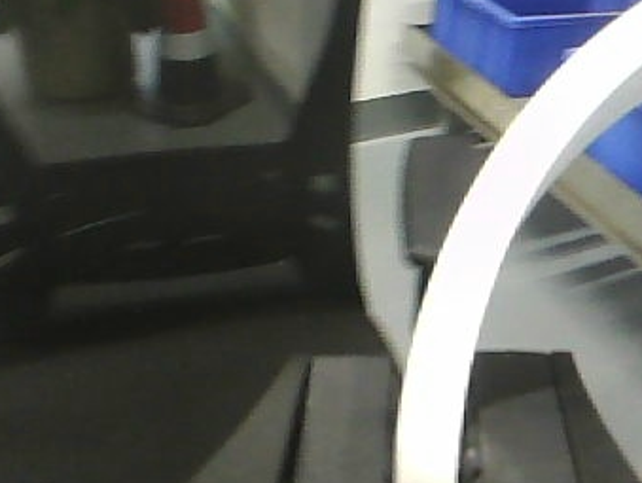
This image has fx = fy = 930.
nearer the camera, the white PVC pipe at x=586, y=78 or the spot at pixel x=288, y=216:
The white PVC pipe at x=586, y=78.
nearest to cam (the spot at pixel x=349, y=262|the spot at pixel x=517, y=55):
The spot at pixel x=349, y=262.
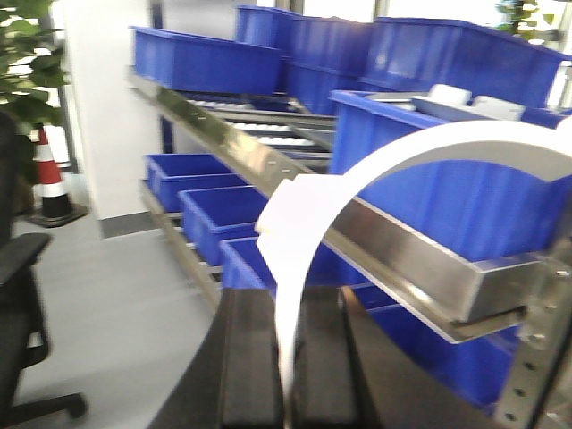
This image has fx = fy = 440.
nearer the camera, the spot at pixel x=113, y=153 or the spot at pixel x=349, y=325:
The spot at pixel x=349, y=325.
